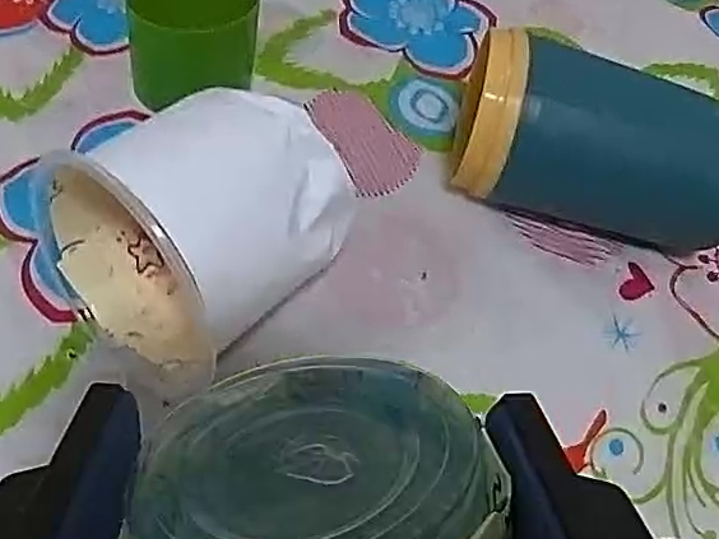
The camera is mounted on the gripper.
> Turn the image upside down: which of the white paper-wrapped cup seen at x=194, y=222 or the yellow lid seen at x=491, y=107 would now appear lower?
the yellow lid
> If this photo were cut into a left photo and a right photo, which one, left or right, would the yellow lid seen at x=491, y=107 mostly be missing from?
left
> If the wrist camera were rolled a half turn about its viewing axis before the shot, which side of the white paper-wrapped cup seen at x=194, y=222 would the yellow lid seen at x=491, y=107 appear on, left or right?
left
